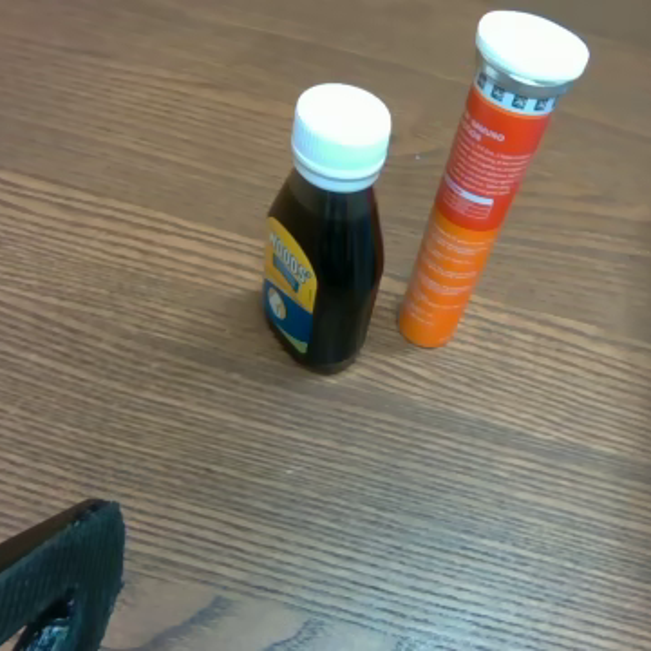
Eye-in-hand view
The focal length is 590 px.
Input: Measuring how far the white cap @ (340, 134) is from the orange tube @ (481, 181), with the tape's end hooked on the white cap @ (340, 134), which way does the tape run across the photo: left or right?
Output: Right
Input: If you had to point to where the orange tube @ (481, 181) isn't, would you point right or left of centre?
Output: Left
